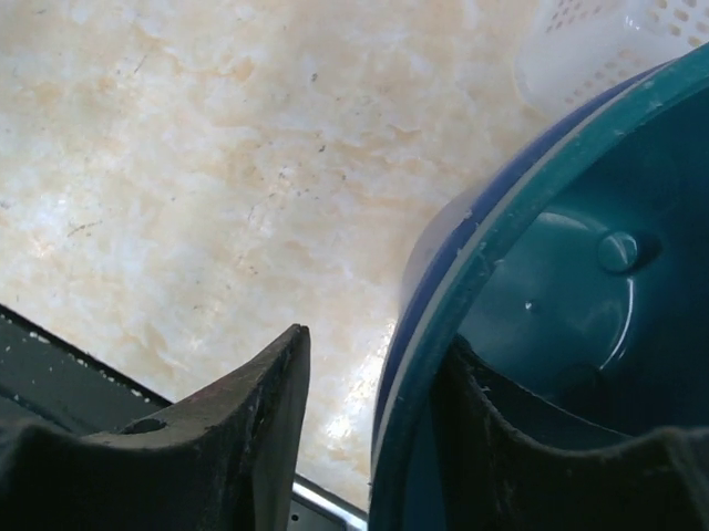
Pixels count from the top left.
Operator: From the camera's point of view, is pixel x=58, y=343 or pixel x=582, y=27 farther away?
Options: pixel x=58, y=343 | pixel x=582, y=27
Robot: pixel x=58, y=343
Operator: Depth estimate for pixel x=563, y=75, please.
Options: 35.0cm | 18.3cm
Robot: 35.0cm
Operator: camera to pixel x=448, y=427 longer than camera to pixel x=237, y=207?
Options: No | Yes
Robot: No
Operator: Estimate the camera's range to pixel x=67, y=355.
Options: 113.8cm | 69.6cm | 186.1cm | 42.6cm
Robot: 42.6cm
Operator: For this image, determine the depth of pixel x=352, y=334.
Options: 41.6cm | 27.8cm | 18.7cm | 12.5cm
Robot: 41.6cm
